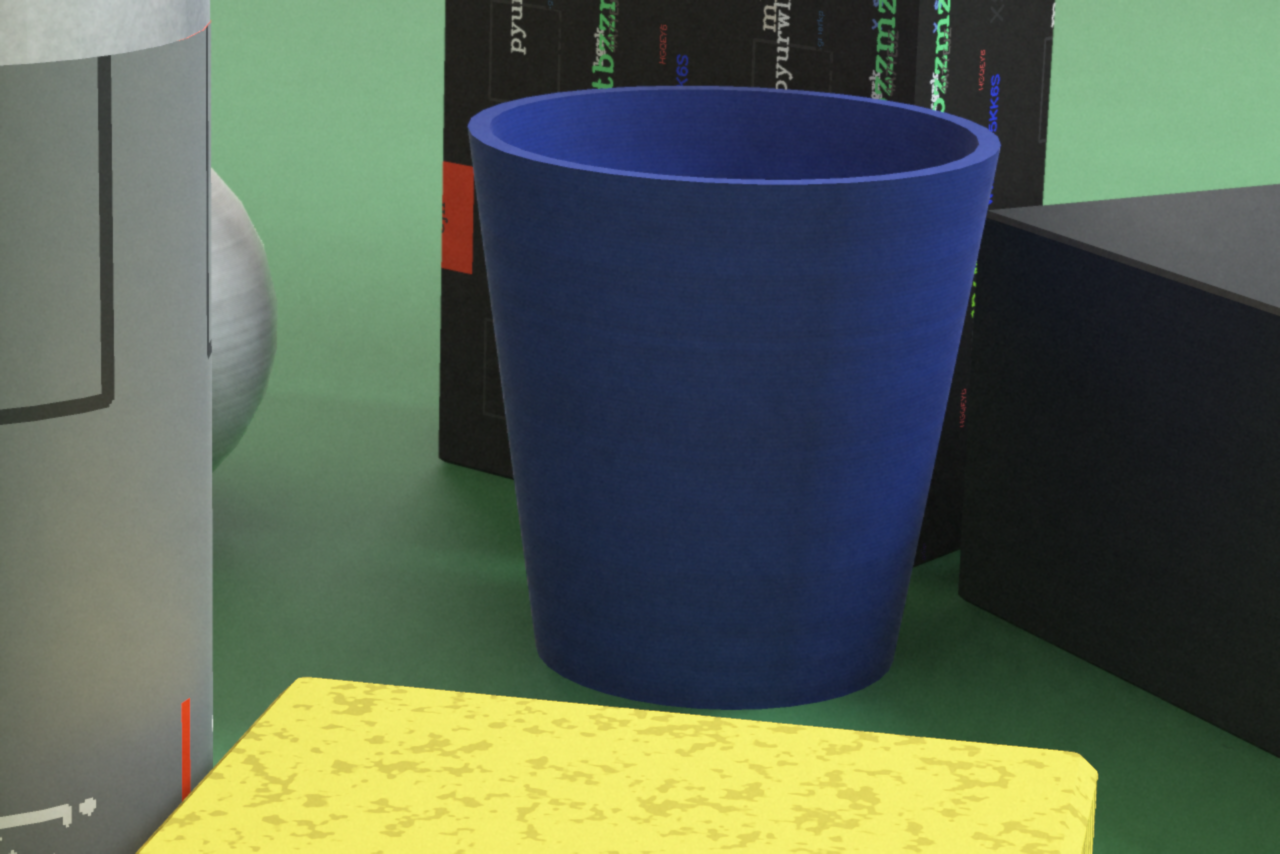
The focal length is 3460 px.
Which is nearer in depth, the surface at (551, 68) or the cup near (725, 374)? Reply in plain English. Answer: The cup near (725, 374).
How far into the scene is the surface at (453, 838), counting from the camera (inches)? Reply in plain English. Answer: About 14.2 inches.
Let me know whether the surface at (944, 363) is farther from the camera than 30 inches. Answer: No.
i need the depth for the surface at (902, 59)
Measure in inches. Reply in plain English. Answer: Roughly 20.5 inches from the viewpoint.
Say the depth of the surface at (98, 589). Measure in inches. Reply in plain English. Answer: Its depth is about 14.7 inches.
